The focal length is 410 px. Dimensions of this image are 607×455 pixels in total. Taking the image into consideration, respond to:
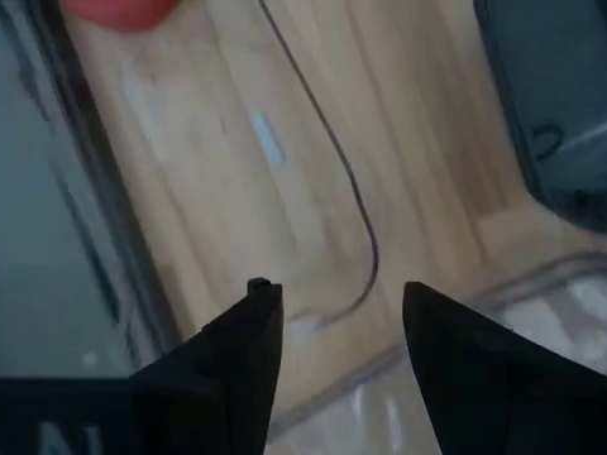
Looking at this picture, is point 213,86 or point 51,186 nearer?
point 213,86

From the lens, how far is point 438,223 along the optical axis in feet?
0.85

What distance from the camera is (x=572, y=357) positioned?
0.24m

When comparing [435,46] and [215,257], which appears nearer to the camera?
[435,46]

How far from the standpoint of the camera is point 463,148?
9.79 inches

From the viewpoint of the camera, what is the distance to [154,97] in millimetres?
328

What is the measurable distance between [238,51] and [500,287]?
24.1 centimetres

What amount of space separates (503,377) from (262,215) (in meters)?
0.25

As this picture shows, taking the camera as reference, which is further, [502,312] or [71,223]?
[71,223]

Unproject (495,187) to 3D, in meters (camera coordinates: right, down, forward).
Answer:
(0.116, -0.024, 0.245)

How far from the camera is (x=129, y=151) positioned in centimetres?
34.4

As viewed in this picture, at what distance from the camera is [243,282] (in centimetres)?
31.8

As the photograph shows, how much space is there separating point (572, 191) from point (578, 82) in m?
0.06

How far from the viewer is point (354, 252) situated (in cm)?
28.2

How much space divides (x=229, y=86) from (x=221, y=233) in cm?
11.0

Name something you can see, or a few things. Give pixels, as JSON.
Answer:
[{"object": "thin dark cable", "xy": [354, 190]}]

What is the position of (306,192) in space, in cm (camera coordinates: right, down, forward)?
(0.2, -2.5, 29.0)

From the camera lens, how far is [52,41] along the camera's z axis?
0.34 metres
